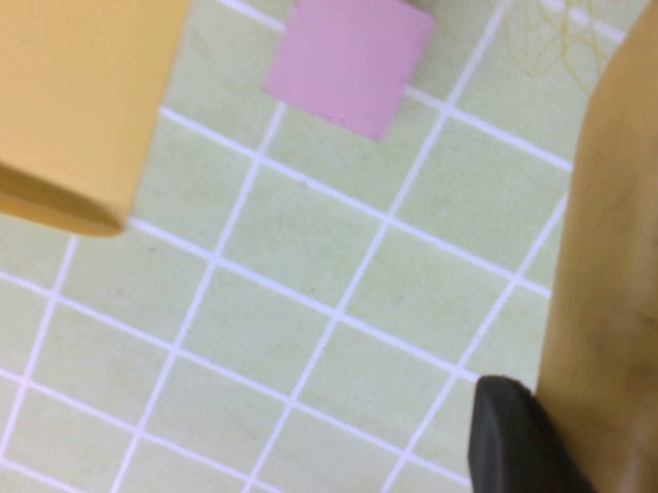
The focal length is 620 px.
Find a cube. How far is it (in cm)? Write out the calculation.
Location: (350, 51)
Edge pixels: (286, 27), (408, 80)
Size in the image = √((408 − 286)² + (80 − 27)²) = 133 px
Real size ≈ 3.4 cm
Depth = focal length × real size / size in the image = 620 × 3.4 / 133 = 15.8 cm
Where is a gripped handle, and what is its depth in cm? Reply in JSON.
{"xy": [606, 289], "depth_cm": 8.7}
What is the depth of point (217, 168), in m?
0.210
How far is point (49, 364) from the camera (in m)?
0.242
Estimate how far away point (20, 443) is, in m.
0.257
